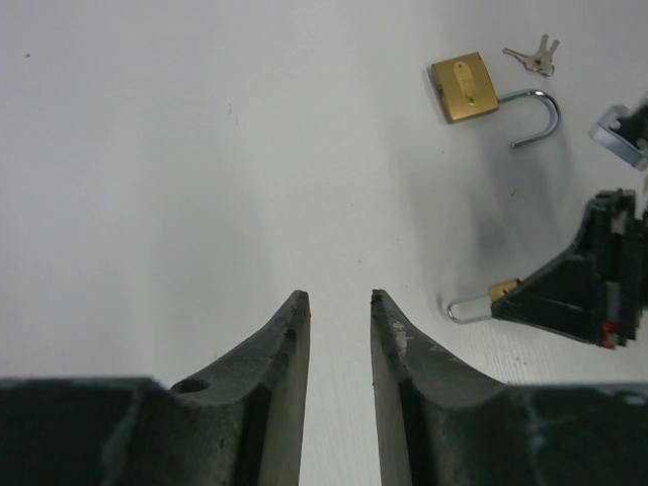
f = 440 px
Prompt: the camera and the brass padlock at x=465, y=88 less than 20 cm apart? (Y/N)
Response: N

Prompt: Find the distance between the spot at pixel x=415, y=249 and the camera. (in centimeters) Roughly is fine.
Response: 42 cm

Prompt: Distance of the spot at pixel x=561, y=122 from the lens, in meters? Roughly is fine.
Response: 0.43 m

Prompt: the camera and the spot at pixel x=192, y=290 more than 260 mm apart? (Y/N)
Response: Y

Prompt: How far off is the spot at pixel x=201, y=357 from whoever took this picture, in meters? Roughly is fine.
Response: 0.43 m

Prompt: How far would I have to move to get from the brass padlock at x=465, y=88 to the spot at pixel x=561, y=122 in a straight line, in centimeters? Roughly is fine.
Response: 10 cm

